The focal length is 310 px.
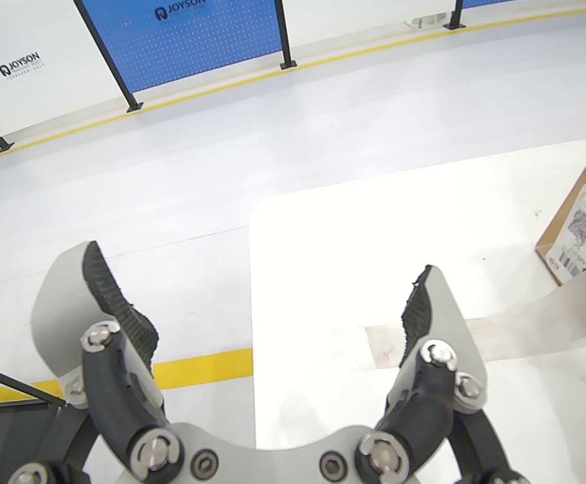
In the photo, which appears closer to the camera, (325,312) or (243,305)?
(325,312)

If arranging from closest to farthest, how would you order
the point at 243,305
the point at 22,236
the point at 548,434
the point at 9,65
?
the point at 548,434 → the point at 243,305 → the point at 22,236 → the point at 9,65

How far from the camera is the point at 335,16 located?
2.467 meters

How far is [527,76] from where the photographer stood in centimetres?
200.6

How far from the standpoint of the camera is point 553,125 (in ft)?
5.297

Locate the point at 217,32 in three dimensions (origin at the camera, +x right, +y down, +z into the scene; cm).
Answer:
(-60.2, -167.0, 239.8)

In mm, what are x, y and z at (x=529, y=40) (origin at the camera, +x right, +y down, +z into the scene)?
(1793, -1526, 2358)

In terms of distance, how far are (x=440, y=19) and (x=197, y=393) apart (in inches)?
133.96

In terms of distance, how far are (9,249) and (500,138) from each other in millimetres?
2772

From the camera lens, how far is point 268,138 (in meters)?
1.897

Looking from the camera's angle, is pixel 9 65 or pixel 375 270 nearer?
pixel 375 270

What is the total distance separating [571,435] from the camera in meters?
0.283

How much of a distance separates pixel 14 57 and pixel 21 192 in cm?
118.4

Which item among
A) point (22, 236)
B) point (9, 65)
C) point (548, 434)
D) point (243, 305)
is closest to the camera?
point (548, 434)

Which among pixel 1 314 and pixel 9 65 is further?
pixel 9 65

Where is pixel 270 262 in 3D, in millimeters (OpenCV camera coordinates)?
(-32, 29, 425)

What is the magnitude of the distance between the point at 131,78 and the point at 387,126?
2.155 meters

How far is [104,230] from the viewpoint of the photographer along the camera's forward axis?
156.1cm

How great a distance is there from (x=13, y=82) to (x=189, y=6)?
5.314 feet

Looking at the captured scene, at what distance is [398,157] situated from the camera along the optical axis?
5.228 ft

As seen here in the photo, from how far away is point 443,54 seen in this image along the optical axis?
2.363m

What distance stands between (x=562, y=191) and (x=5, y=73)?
11.625 feet

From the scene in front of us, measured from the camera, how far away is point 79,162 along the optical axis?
6.908 ft
